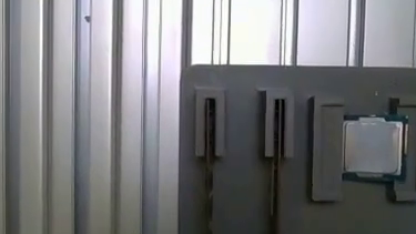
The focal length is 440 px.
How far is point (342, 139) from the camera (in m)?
0.241
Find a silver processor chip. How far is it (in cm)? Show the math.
Position in the image: (374, 146)
Edges: (344, 146), (403, 146)
Size in the image = 403 - 344 = 59 px
Actual size ~ 3.1 cm
Distance = focal length * actual size / size in the image = 440 * 3.1 / 59 = 23.1 cm
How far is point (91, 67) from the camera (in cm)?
25.0
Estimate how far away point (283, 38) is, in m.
0.252
